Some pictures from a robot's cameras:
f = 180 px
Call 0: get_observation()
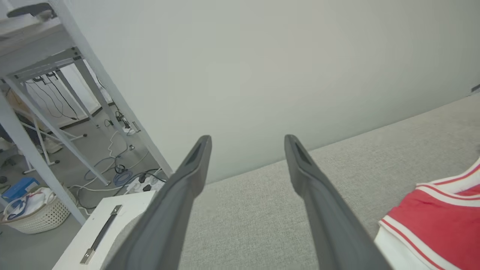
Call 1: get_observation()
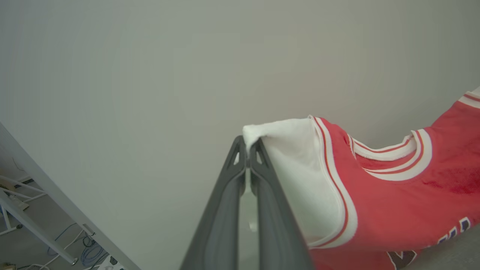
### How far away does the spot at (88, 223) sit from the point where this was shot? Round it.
About 34 cm.

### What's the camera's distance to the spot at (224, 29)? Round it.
About 30 cm.

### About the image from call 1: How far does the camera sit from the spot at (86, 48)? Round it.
About 27 cm.

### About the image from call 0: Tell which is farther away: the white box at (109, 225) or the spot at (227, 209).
The white box at (109, 225).

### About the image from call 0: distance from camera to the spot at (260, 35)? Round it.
About 43 cm.

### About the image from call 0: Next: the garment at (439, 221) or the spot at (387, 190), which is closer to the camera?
The garment at (439, 221).

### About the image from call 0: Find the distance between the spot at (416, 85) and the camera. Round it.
About 56 cm.

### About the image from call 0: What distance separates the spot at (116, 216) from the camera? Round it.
About 63 cm.

